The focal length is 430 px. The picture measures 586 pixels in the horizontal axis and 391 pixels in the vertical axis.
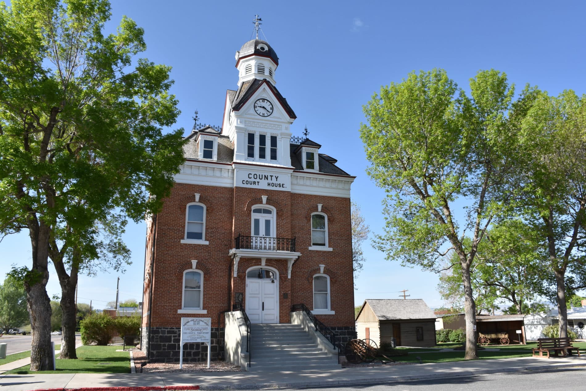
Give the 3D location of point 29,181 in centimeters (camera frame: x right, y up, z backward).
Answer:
(-801, 41, -1316)

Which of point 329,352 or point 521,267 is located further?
point 521,267

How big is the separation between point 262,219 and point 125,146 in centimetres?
855

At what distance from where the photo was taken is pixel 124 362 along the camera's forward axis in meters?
18.4

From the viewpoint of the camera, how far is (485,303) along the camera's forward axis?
42000 mm

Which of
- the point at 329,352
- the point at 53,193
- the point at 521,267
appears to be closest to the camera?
the point at 53,193

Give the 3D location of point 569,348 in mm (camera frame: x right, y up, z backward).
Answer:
(12488, -6895, -19531)

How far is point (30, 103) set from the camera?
13367 mm

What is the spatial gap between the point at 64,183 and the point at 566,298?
30287 mm

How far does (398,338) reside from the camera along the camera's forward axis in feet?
117

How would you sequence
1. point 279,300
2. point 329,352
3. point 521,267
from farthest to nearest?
point 521,267, point 279,300, point 329,352

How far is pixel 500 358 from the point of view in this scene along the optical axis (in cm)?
1984

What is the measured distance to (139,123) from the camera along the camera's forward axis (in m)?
16.7

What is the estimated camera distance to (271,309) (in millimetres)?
20422

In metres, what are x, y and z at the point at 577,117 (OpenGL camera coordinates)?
(15.15, 4.17, -23.00)

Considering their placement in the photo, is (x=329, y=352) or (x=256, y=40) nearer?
(x=329, y=352)

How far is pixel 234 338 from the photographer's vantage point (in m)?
17.6

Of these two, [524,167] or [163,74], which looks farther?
[524,167]

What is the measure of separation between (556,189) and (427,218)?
7633 mm

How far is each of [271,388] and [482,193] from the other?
14359 mm

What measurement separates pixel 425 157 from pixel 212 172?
10.2 meters

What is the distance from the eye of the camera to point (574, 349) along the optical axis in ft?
65.0

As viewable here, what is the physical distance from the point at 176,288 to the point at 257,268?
12.6 feet
